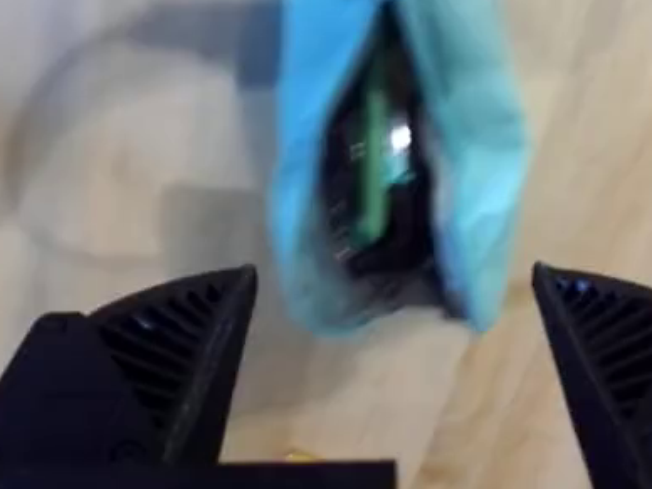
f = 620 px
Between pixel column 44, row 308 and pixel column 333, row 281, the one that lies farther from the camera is pixel column 44, row 308.
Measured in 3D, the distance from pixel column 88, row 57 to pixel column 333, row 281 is 157 millimeters.
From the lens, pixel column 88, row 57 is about 301 millimeters away.
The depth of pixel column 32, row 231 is 333 millimeters.
